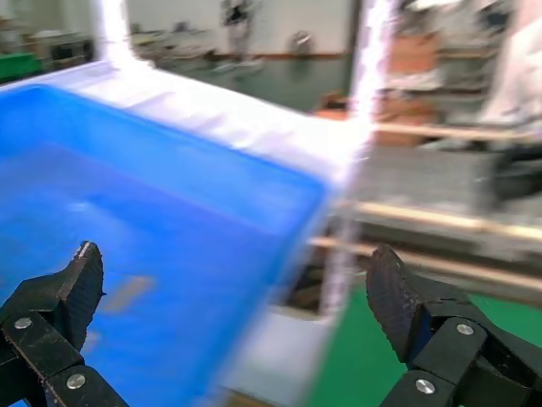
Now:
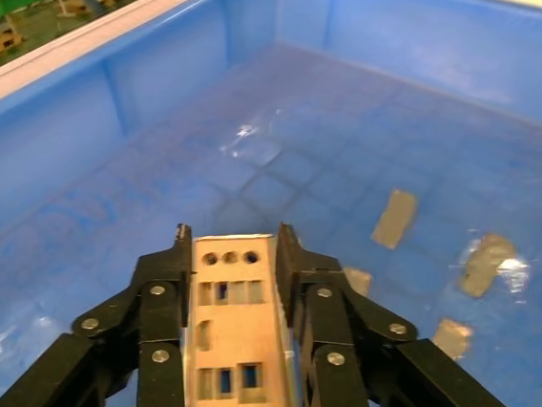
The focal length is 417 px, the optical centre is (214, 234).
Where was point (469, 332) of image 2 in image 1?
hidden
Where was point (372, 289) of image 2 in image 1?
hidden
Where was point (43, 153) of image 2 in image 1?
out of view
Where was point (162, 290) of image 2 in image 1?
on the gripper
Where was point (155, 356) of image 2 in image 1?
on the gripper
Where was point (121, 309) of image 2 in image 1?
on the gripper
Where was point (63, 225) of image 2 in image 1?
out of view
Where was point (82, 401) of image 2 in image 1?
on the gripper
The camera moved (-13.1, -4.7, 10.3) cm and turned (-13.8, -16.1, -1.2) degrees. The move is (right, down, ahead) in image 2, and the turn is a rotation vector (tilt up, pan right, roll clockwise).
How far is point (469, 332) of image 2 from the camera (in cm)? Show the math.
Same point in image 1: hidden, so can't triangulate
Depth by eye ≈ 19.2 cm
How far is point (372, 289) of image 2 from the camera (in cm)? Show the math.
Same point in image 1: hidden, so can't triangulate
Depth by eye ≈ 21.1 cm
